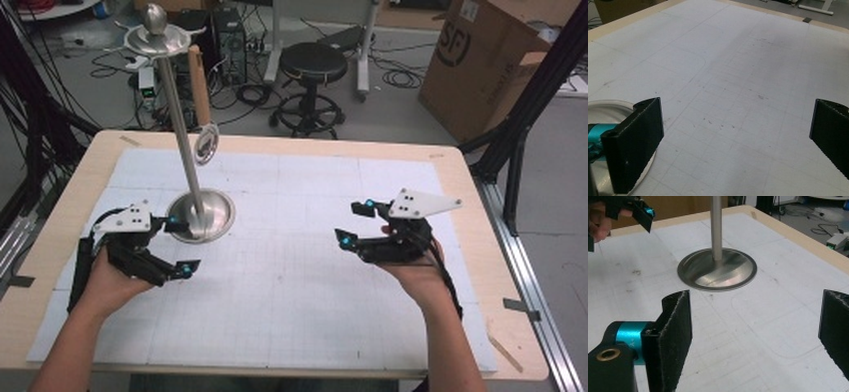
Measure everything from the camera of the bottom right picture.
Operator: Is it the spot at pixel <770, 383> or the metal stand at <717, 267> that's farther from the camera?
Robot: the metal stand at <717, 267>
Operator: Would you say the spot at pixel <777, 347> sits under 45 cm away from the camera?
Robot: yes
Operator: Is the spot at pixel <752, 354> at a shallower depth than the spot at pixel <756, 214>?
Robot: yes
Operator: how much deeper in the frame is the spot at pixel <670, 284> than the spot at pixel <795, 341>
Robot: roughly 11.1 cm
Operator: What's the camera depth reading for the spot at pixel <789, 237>?
Robot: roughly 57.7 cm
